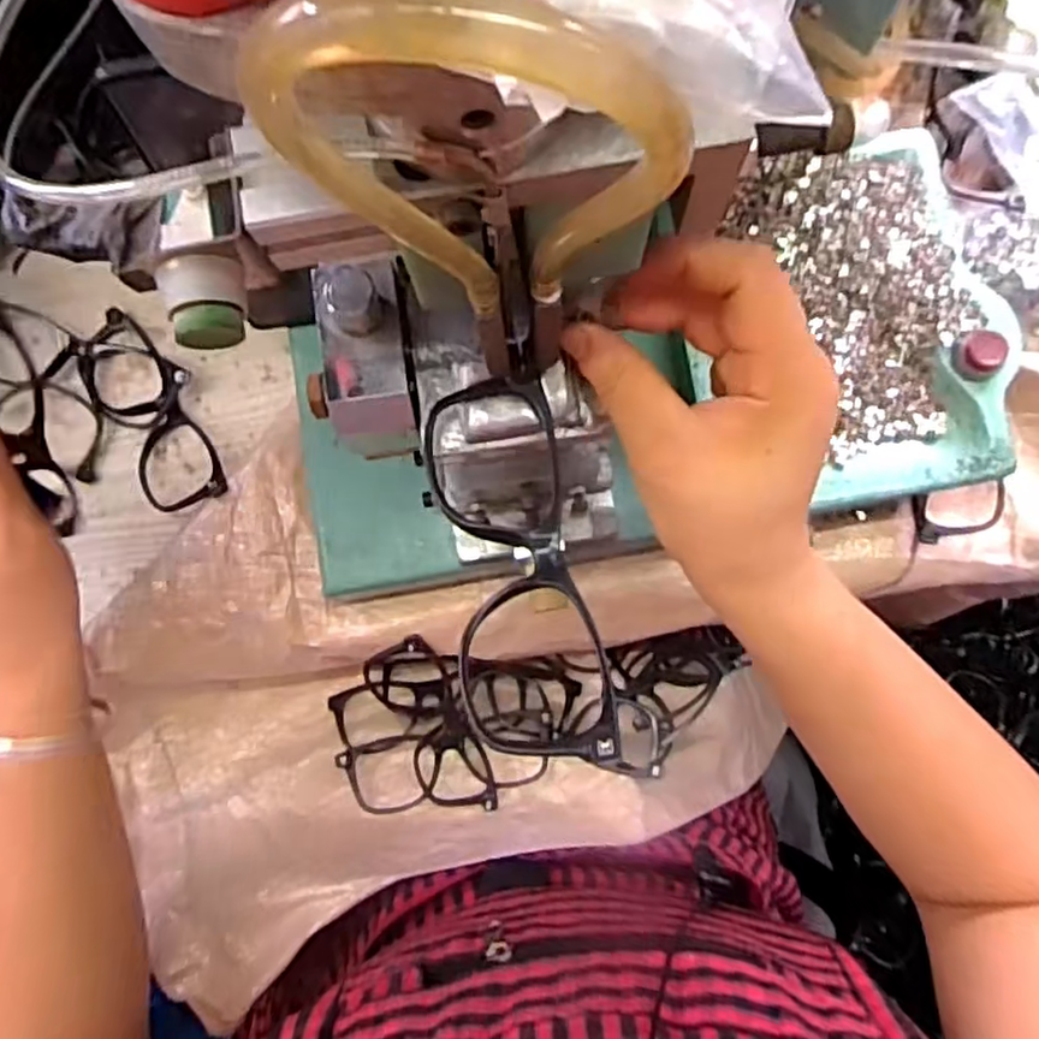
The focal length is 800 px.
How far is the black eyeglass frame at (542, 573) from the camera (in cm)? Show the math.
Opposite edges: (485, 380), (549, 758)
Physical size ~ 13.3 cm
Apparent size = sqrt((549 - 485)**2 + (758 - 380)**2) = 383 px
Distance from the camera = focal length * physical size / apparent size = 800 * 13.3 / 383 = 27.8 cm
